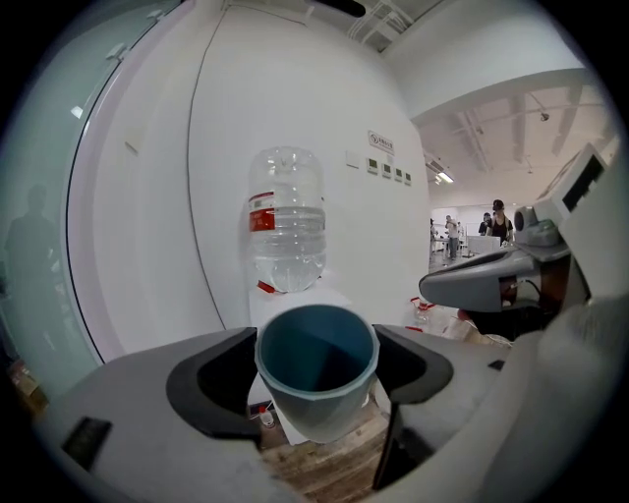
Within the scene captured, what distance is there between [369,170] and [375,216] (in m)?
0.294

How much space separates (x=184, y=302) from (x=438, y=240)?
7276 mm

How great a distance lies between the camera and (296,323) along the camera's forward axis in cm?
10.2

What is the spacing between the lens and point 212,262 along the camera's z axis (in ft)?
1.656

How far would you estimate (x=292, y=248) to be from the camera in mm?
404

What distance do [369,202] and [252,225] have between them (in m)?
0.698

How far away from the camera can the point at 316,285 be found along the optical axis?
555 mm

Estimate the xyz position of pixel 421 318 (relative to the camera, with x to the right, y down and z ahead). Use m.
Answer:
(0.856, 0.548, 1.000)

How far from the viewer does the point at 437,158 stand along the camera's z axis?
3.657m

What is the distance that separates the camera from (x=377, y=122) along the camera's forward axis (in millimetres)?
845

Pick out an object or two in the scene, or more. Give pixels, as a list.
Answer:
- clear bottle (286,219)
- pale blue-grey cup (316,372)

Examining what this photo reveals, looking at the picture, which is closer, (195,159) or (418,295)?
(195,159)

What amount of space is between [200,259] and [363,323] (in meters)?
0.612

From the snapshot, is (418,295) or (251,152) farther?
(418,295)

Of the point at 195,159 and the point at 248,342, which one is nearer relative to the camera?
the point at 248,342

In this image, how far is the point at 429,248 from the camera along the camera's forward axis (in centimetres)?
126.4

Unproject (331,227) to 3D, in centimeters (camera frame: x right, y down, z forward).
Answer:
(8.0, -12.3, 73.8)

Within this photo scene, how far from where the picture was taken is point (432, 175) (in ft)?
12.242
